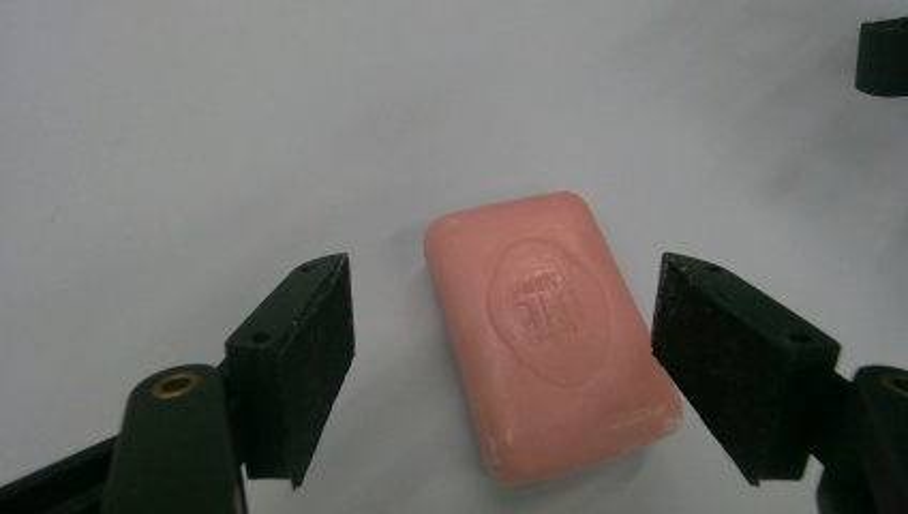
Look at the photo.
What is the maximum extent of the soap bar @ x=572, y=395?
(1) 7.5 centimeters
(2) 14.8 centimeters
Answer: (1)
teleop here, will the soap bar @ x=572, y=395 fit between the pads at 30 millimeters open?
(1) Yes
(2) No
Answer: (2)
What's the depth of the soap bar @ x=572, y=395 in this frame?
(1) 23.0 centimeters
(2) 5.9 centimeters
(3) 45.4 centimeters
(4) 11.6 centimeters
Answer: (4)
